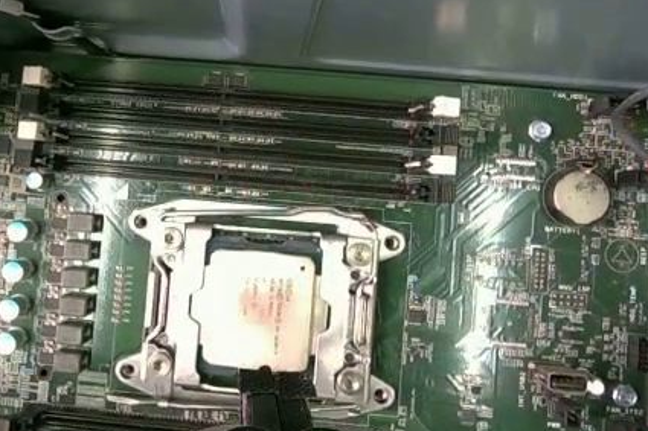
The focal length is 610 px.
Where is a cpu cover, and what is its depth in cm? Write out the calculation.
Pixel: (266, 230)
Opposite edges: (146, 299), (374, 314)
Size in the image = sqrt((374 - 146)**2 + (314 - 299)**2) = 228 px
Physical size ~ 8.3 cm
Distance from the camera = focal length * physical size / size in the image = 610 * 8.3 / 228 = 22.2 cm
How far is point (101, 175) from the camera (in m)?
0.229
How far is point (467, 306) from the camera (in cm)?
22.2
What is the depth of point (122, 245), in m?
0.229
